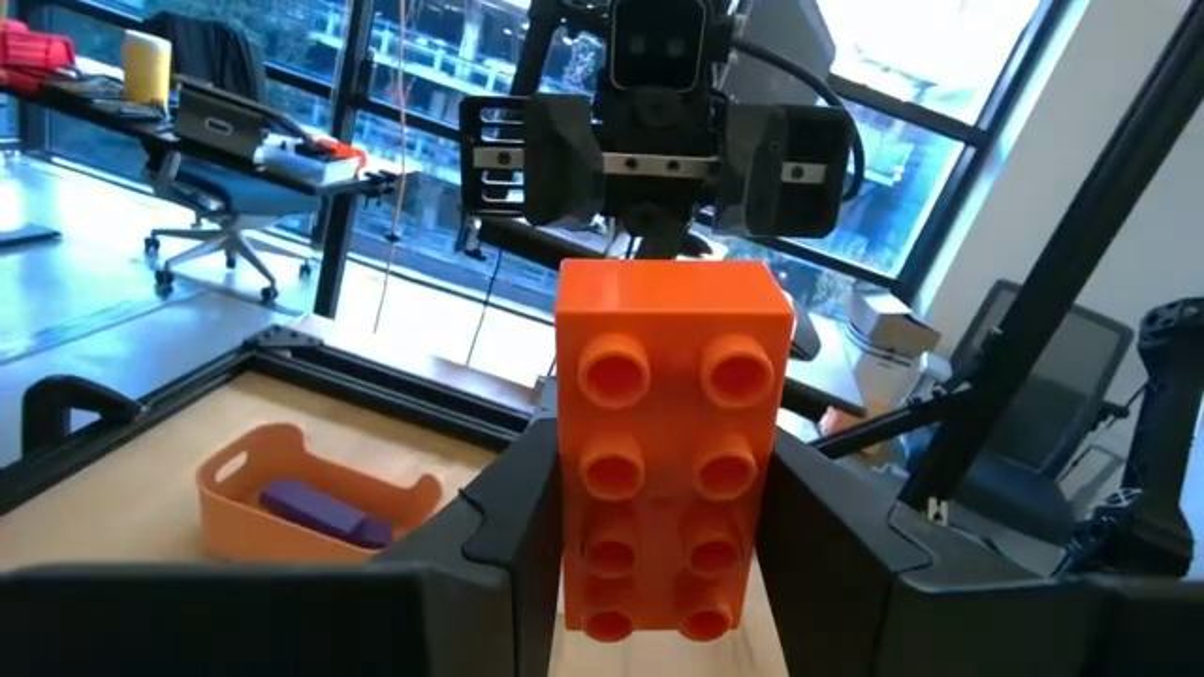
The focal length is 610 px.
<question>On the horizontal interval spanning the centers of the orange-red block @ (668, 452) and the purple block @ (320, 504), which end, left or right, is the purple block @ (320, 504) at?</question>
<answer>left</answer>
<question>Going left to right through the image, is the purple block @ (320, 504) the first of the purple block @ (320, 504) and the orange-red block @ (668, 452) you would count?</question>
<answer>yes</answer>
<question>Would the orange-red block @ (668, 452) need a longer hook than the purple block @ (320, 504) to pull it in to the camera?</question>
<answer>no</answer>
